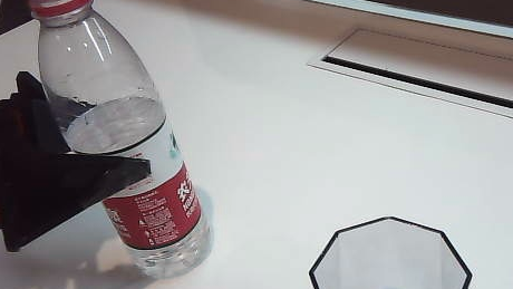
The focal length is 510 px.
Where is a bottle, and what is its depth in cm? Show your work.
Pixel: (102, 95)
Edge pixels: (67, 142), (159, 97)
Size in the image = sqrt((159 - 67)^2 + (142 - 97)^2) = 102 px
Physical size: about 6.2 cm
Distance = focal length * physical size / size in the image = 510 * 6.2 / 102 = 31.0 cm
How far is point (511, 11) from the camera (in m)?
0.599
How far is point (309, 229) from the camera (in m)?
0.428
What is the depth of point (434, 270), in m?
0.288
